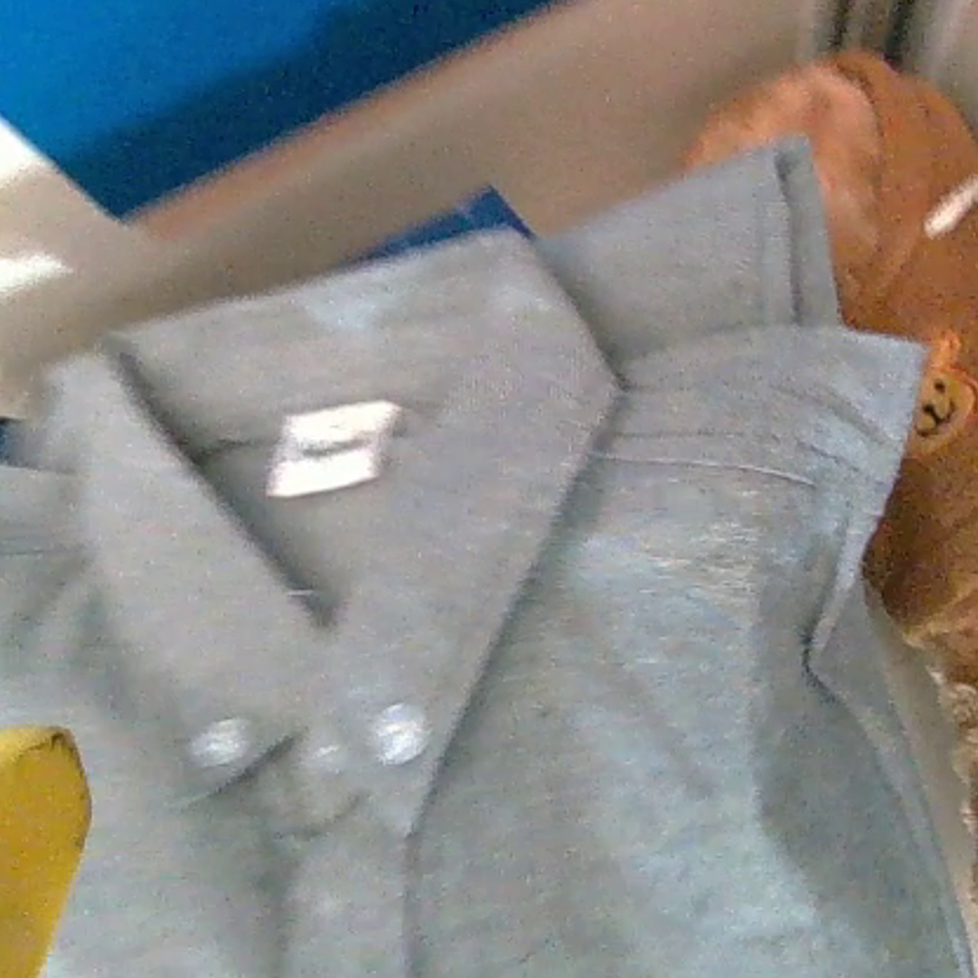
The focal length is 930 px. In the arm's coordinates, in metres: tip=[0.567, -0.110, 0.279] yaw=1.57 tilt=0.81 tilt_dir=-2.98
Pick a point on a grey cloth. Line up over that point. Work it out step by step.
Grey cloth: pixel (506, 722)
Spot straight below the gripper: (622, 771)
Gap right in the picture ≈ -0.024 m
Gap up in the picture ≈ 0.010 m
Picture right, in the arm's axes = (cos(yaw), sin(yaw)) = (cos(1.57), sin(1.57)) = (0.001, 1.000)
Picture up, in the arm's axes = (-sin(yaw), cos(yaw)) = (-1.000, 0.001)
Move = gap right * picture right + gap up * picture up = -0.024 * (0.001, 1.000) + 0.010 * (-1.000, 0.001) = (-0.010, -0.024) m
Target = tip + move = (0.567, -0.110) + (-0.010, -0.024) = (0.557, -0.134) m
Distance to move = sqrt((-0.010)^2 + (-0.024)^2) = 0.026 m
Already lined up (within 0.02 m)? 0.026 >= 0.02, so no
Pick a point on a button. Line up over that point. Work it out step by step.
Button: pixel (403, 734)
Spot straight below the gripper: (622, 771)
Gap right in the picture ≈ -0.044 m
Gap up in the picture ≈ 0.007 m
Picture right, in the arm's axes = (cos(yaw), sin(yaw)) = (cos(1.57), sin(1.57)) = (0.001, 1.000)
Picture up, in the arm's axes = (-sin(yaw), cos(yaw)) = (-1.000, 0.001)
Move = gap right * picture right + gap up * picture up = -0.044 * (0.001, 1.000) + 0.007 * (-1.000, 0.001) = (-0.007, -0.044) m
Target = tip + move = (0.567, -0.110) + (-0.007, -0.044) = (0.560, -0.154) m
Distance to move = sqrt((-0.007)^2 + (-0.044)^2) = 0.045 m
Already lined up (within 0.02 m)? 0.045 >= 0.02, so no
